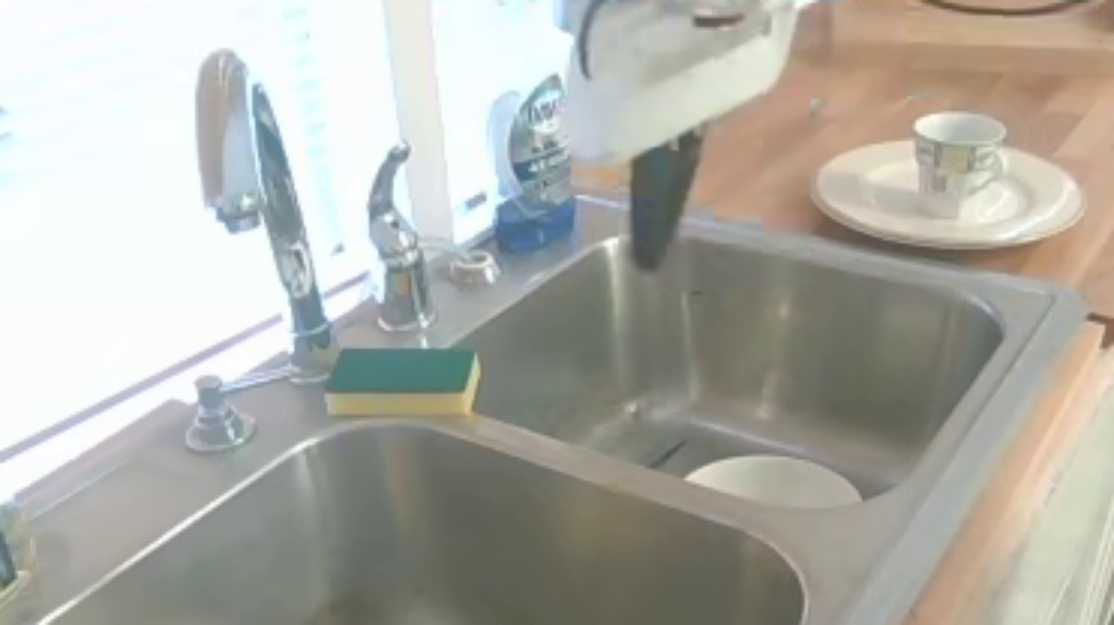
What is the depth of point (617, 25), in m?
0.603
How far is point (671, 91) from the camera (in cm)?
65.3
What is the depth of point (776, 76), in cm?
75.4
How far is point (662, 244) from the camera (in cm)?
74.0
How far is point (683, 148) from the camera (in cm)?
70.8
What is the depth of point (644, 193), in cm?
72.3
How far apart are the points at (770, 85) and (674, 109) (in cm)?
11.7
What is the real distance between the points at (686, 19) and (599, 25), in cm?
6.3
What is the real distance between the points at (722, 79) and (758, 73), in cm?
4.6
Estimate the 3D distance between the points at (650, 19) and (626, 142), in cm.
6.4
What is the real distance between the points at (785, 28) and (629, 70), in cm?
17.0
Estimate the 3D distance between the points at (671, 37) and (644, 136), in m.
0.053
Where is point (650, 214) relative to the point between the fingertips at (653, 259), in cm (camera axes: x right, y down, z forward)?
-0.3, -2.3, -3.2
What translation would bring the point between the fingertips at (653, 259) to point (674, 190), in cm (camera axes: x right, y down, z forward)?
1.2, -3.6, -4.1
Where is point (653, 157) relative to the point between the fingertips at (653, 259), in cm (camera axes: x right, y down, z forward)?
-0.2, -5.2, -6.0
